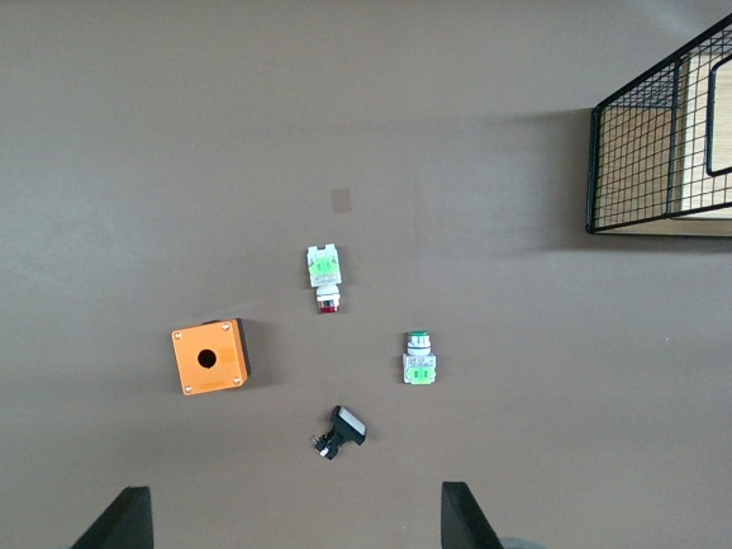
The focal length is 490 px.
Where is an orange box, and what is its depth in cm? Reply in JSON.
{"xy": [209, 349], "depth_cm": 56.5}
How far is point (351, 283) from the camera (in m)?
0.623
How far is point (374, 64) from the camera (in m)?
0.604
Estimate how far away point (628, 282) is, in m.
0.622
